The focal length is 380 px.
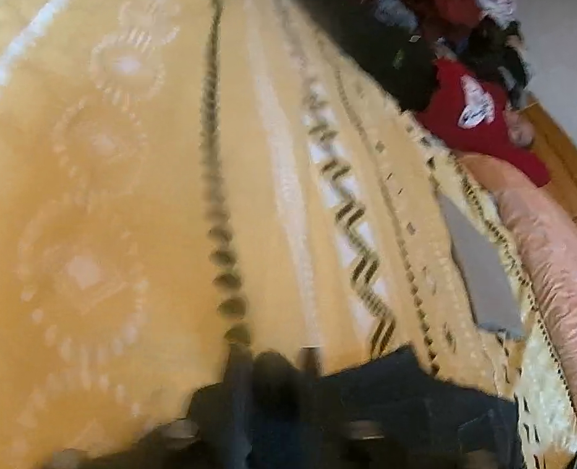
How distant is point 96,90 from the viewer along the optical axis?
257mm

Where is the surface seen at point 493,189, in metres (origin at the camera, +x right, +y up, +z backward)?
(0.691, 0.163, -1.143)

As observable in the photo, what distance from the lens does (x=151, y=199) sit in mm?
249

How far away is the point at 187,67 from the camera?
372mm

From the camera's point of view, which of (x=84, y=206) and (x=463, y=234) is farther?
(x=463, y=234)

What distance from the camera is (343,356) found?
0.32 meters

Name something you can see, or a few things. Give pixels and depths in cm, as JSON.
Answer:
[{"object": "pink pillow", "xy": [571, 281], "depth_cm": 94.6}]

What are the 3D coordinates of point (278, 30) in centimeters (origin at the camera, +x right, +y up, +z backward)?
(-1.8, 41.8, -69.8)

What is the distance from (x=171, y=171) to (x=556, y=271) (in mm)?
1157

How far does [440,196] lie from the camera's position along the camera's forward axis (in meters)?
0.86

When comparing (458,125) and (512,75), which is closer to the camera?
(458,125)

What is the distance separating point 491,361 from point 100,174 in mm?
716

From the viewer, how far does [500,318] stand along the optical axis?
734 mm

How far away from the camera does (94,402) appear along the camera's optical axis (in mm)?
149

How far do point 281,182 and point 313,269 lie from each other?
0.10 metres

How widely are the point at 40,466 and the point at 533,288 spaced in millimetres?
1230

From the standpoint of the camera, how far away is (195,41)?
0.42 meters
